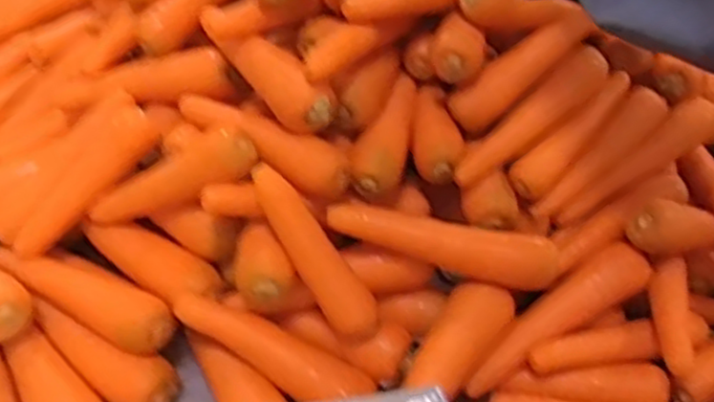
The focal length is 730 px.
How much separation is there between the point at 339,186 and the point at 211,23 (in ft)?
0.596

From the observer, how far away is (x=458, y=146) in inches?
26.35

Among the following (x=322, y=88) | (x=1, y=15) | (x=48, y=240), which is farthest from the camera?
(x=1, y=15)

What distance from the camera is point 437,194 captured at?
2.287 feet

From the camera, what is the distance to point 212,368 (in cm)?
63.9

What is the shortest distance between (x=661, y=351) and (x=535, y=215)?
0.163 m

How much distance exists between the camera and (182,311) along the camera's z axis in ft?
2.030

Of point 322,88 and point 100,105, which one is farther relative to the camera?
point 100,105

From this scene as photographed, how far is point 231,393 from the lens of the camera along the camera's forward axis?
62.3 centimetres

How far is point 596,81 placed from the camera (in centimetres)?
69.6

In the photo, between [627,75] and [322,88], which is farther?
[627,75]

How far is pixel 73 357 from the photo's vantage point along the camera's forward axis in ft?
2.070

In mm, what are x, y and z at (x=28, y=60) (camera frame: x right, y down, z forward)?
(-345, -148, 809)

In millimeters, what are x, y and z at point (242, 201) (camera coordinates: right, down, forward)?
(-92, 0, 605)

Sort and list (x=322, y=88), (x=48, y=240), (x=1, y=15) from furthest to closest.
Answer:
(x=1, y=15)
(x=48, y=240)
(x=322, y=88)

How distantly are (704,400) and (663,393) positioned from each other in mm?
35

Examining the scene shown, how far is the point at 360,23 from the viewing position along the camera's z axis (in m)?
0.630

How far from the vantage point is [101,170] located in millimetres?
656

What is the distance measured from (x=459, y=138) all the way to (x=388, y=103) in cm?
7.2

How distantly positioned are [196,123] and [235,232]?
10.5 cm

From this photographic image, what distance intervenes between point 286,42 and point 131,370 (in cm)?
31.6

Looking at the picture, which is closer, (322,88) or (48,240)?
(322,88)

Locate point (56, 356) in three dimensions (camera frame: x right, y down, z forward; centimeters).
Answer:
(-24.5, 12.7, 63.3)
